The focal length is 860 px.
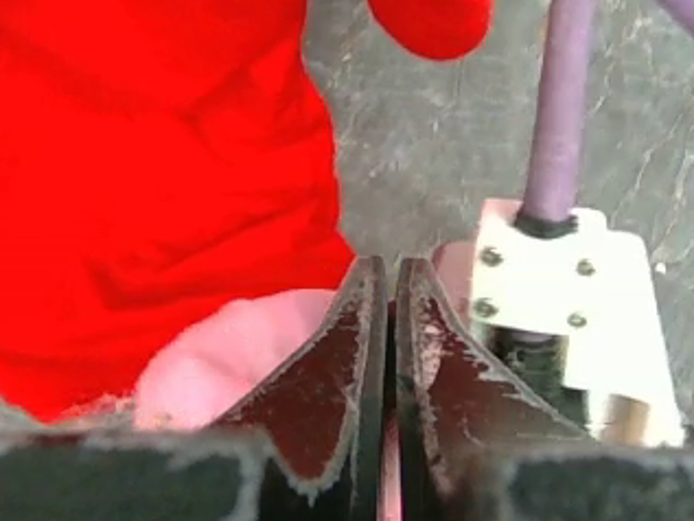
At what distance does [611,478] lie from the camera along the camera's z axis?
3.3 centimetres

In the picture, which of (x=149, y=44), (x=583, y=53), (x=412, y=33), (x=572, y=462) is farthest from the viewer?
(x=149, y=44)

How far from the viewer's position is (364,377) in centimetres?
9.5

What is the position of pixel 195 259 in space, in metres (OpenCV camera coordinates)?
(-0.071, -0.001, 0.414)

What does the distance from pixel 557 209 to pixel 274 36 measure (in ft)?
0.807

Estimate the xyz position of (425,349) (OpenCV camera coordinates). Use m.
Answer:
(0.009, 0.010, 0.102)

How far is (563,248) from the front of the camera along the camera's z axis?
127 mm

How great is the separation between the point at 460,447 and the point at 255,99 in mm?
334

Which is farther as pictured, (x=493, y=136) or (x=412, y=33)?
(x=493, y=136)

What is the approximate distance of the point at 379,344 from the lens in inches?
4.22

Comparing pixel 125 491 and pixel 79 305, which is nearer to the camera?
pixel 125 491

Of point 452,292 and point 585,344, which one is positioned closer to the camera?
point 585,344

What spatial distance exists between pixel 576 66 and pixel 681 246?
1.061 feet

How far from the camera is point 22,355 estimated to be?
0.412m

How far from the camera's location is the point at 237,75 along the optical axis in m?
0.366

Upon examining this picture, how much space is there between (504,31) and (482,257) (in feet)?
1.147

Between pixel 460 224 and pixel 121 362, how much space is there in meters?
0.175

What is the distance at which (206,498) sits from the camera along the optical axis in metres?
0.034

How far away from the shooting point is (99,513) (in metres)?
0.034

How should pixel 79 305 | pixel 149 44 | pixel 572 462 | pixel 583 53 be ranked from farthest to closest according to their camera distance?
pixel 79 305 > pixel 149 44 > pixel 583 53 > pixel 572 462

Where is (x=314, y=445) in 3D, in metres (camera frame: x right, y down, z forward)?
(-0.003, 0.016, 0.076)

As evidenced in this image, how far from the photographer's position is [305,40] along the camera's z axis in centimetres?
45.2

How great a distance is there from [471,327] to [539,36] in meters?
0.350
